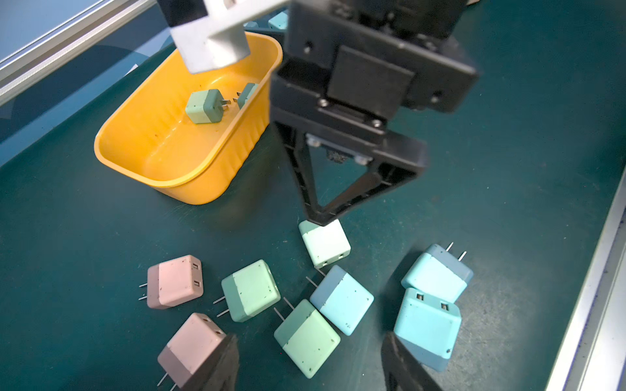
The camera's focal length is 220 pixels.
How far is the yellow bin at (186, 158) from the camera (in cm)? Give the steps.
Real size ≈ 15.9 cm
Opposite edges: (149, 76), (255, 144)
Size in pixels = sqrt((255 - 149)^2 + (144 - 76)^2) = 126 px
Distance = focal length * real size / size in pixels = 220 * 15.9 / 126 = 27.8 cm
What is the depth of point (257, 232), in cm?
24.8
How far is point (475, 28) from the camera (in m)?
0.34
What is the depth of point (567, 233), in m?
0.21
